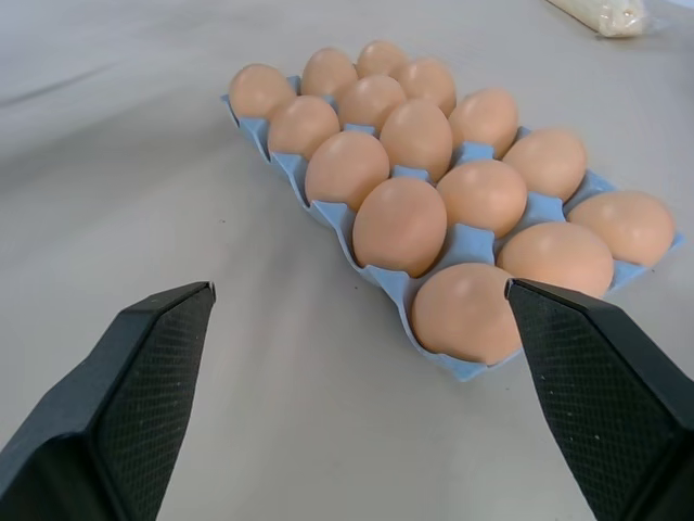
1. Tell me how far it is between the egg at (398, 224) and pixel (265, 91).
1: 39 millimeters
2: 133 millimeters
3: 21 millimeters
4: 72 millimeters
2: 133 millimeters
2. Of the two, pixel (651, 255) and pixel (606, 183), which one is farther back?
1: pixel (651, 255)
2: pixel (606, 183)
2: pixel (606, 183)
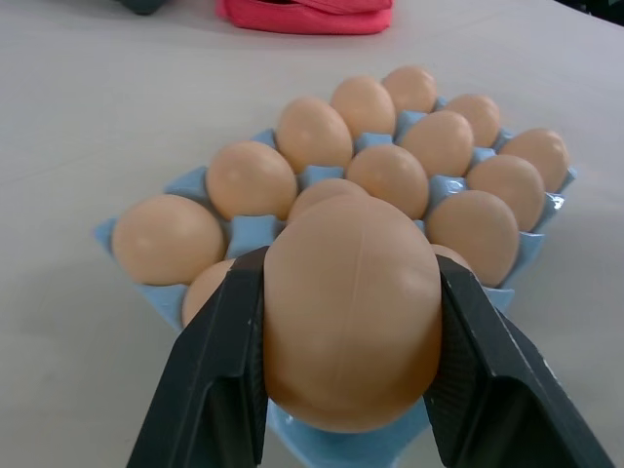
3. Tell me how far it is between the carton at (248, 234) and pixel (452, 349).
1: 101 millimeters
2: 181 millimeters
1: 101 millimeters
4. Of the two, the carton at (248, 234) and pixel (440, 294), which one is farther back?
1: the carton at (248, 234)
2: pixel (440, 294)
1: the carton at (248, 234)
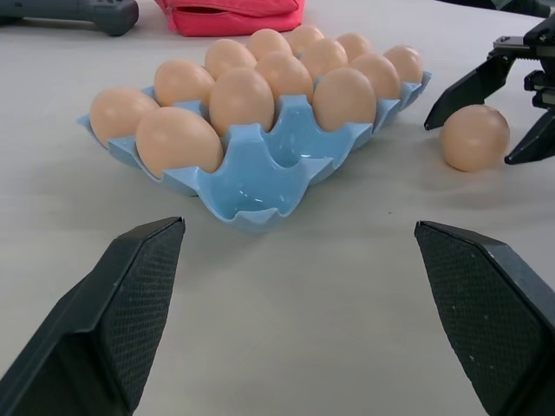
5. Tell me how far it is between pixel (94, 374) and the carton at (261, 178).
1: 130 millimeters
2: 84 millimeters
1: 130 millimeters
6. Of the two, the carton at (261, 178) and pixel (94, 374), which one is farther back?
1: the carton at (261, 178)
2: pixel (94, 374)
1: the carton at (261, 178)
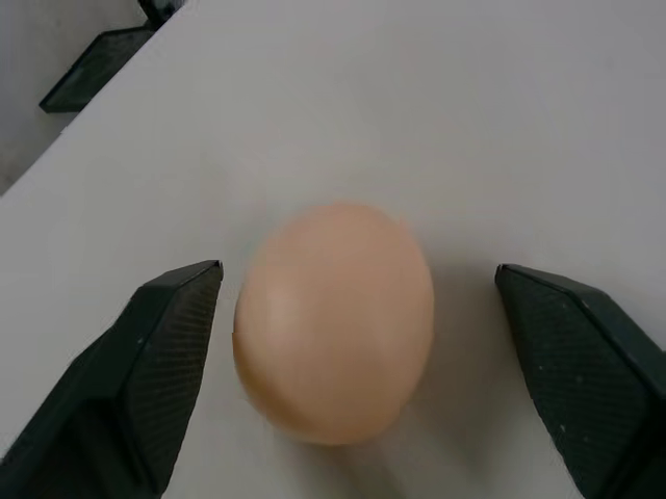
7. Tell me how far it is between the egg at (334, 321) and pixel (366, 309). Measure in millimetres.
6 millimeters
